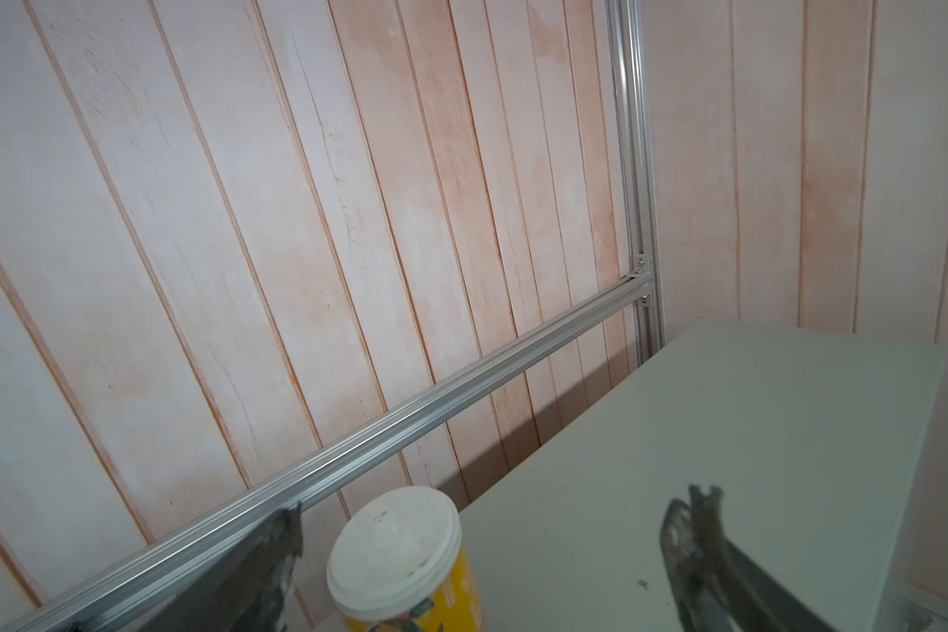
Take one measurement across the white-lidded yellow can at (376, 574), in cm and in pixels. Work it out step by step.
Physical size ≈ 6.3 cm
Edges: (328, 586), (466, 554)
Apparent size = √((466 − 328)² + (586 − 554)²) = 142 px
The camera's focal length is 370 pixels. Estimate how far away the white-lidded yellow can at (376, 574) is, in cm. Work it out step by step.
Distance from the camera = focal length × physical size ÷ apparent size = 370 × 6.3 ÷ 142 = 16.4 cm
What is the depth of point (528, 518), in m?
0.267
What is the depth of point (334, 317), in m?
0.381
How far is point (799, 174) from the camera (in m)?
0.471
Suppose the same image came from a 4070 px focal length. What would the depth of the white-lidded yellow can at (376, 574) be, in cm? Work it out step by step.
Distance from the camera = focal length × physical size ÷ apparent size = 4070 × 6.3 ÷ 142 = 180.6 cm
